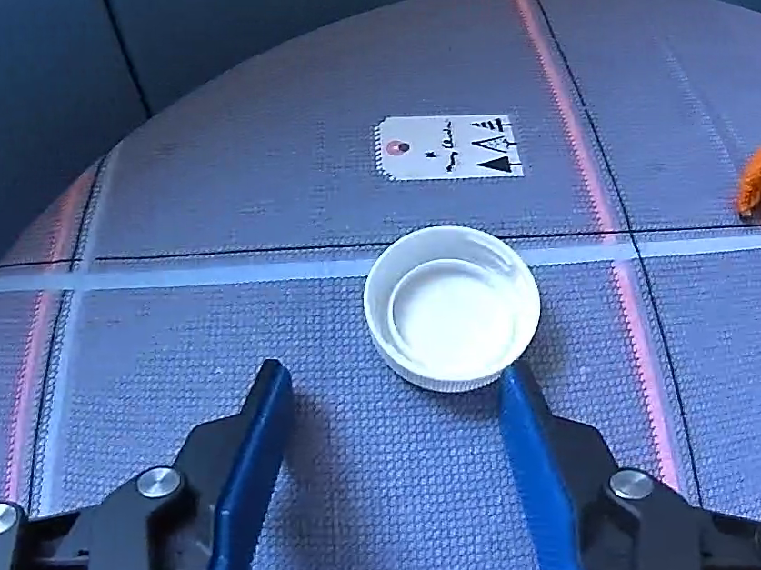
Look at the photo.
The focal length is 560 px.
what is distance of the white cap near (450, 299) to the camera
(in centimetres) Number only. 14.0
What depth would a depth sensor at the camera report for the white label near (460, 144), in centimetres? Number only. 17.3
